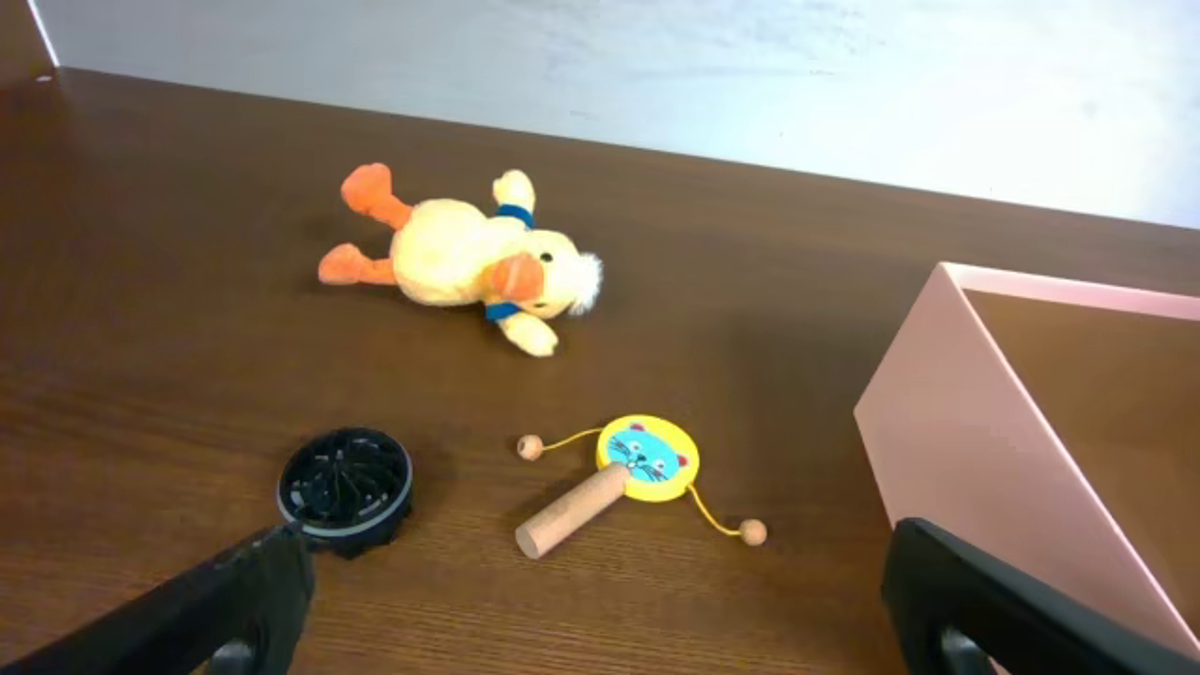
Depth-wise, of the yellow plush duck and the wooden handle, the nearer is the wooden handle.
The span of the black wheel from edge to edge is 5.1 cm.
